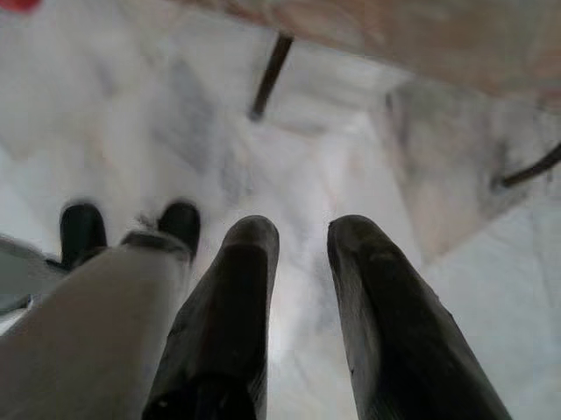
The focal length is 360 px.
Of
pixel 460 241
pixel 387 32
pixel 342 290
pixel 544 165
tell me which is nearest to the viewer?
pixel 342 290

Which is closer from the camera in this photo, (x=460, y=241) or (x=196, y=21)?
(x=196, y=21)

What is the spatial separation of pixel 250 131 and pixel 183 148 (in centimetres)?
12.4

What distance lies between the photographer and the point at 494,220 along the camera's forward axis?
0.707 metres

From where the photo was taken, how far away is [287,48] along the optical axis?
0.499m

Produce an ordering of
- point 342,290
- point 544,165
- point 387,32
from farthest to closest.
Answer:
point 544,165 > point 387,32 > point 342,290

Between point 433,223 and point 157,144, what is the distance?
1.788 ft

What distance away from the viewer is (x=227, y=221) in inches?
25.81

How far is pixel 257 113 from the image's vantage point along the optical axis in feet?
2.050

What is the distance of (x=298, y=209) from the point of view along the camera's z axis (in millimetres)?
669

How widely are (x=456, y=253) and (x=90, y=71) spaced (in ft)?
2.500

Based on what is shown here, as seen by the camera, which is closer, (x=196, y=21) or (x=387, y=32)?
(x=387, y=32)

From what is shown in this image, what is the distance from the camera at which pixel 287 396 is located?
27.37 inches

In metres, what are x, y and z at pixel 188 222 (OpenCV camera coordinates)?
(-0.161, 0.030, 0.627)

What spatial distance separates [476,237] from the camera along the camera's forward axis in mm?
706

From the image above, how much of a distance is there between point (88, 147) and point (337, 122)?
0.449 metres

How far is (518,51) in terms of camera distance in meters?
0.296

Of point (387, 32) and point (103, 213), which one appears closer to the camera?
point (387, 32)

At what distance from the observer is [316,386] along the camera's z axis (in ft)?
2.297

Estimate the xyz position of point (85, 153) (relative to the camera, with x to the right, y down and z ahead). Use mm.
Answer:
(-341, -92, 618)

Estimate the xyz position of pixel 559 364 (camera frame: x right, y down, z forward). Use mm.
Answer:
(616, 350, 779)

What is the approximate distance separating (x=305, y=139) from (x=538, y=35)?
418 mm

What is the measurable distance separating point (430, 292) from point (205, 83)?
63.7 cm
